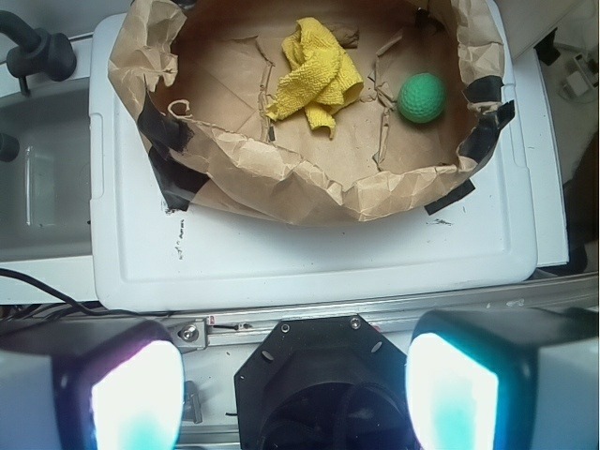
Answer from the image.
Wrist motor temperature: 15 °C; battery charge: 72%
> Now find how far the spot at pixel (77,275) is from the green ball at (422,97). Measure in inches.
about 14.3 in
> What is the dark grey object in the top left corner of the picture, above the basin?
A tap
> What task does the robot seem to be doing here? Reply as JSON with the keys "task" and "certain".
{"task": "picking items out of a paper bag or putting them into it", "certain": false}
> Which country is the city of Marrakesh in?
Marrakesh is in Morocco.
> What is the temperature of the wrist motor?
The wrist motor is at 15 °C.
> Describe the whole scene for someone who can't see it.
An open brown paper bag, patched with black tape, sits on a white plastic surface with a yellow cloth and a green ball inside it. A grey sink is to the left, and the gripper's two brightly lit fingers show at the bottom of the picture.
